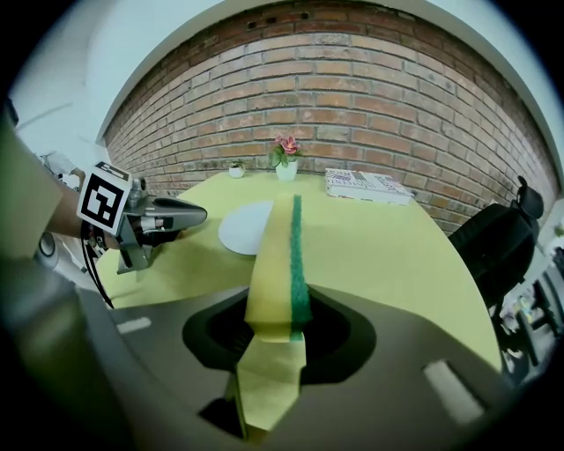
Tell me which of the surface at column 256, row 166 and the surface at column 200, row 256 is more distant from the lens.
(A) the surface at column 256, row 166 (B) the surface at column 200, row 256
(A) the surface at column 256, row 166
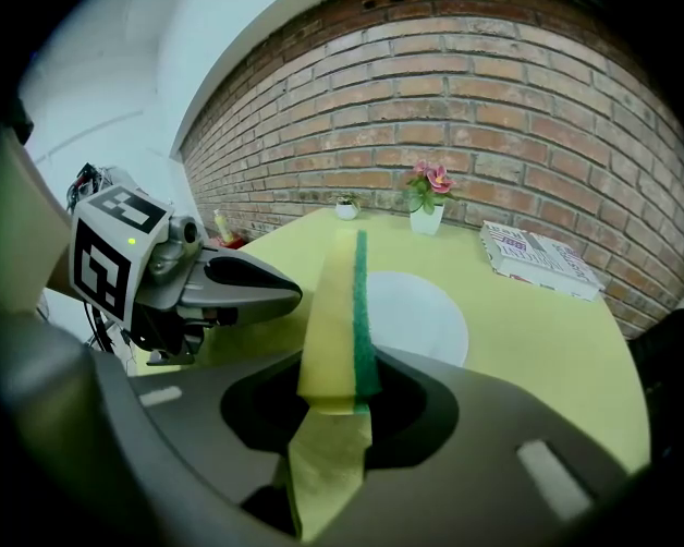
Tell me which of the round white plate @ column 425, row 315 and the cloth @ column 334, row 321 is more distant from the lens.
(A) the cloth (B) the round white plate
(B) the round white plate
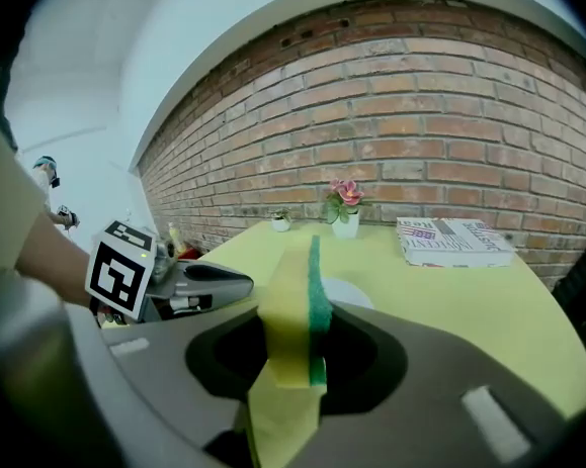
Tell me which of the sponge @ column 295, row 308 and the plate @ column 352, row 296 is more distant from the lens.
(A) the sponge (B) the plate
(B) the plate
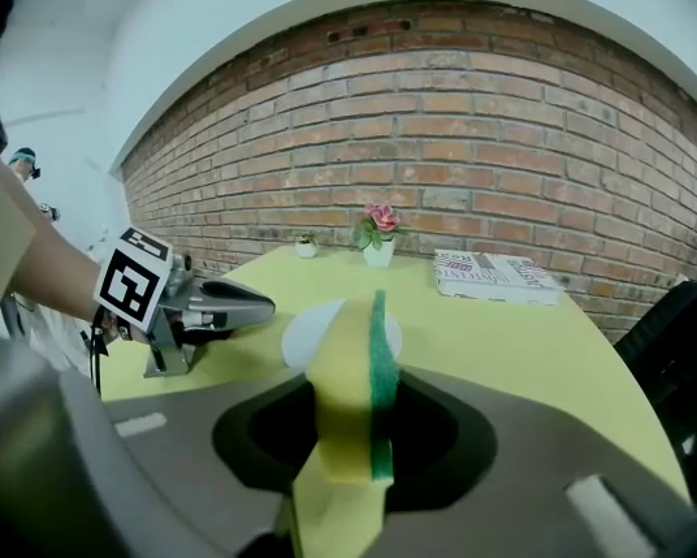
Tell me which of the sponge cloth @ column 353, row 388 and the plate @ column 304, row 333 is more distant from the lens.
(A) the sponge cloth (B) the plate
(B) the plate
